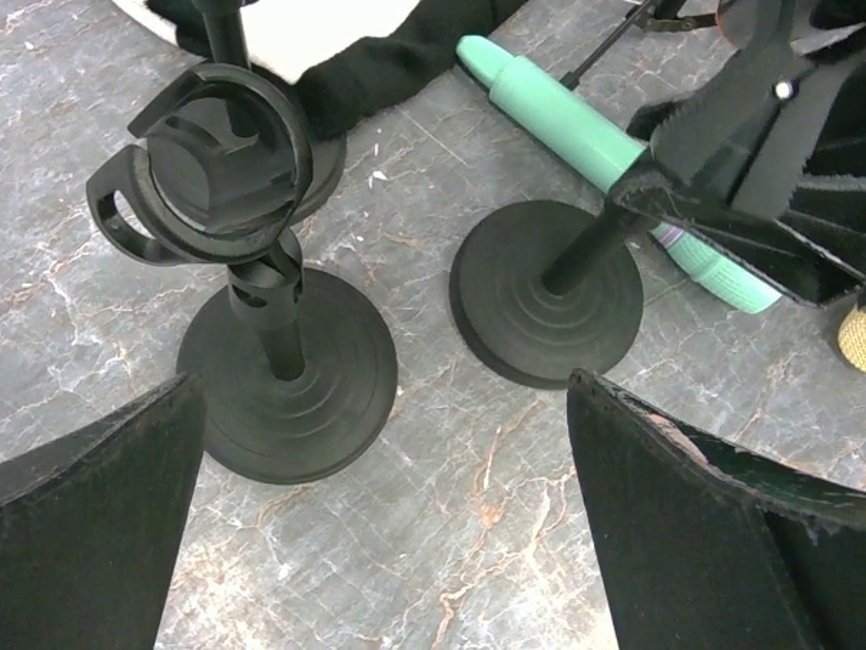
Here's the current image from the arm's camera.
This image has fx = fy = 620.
Q1. If we only count the gripper's forward direction, how far is the mint green microphone from the fingertips?
1: 218 mm 2: 457 mm
A1. 1

Q2. How far laterally do the gripper fingers have to travel to be aligned with the mint green microphone?
1: left 112 mm 2: right 112 mm
A2. 2

Q3. need to line the fingers up with the stand near [546, 277], which way, left or right?
1: right 2: left
A3. 1

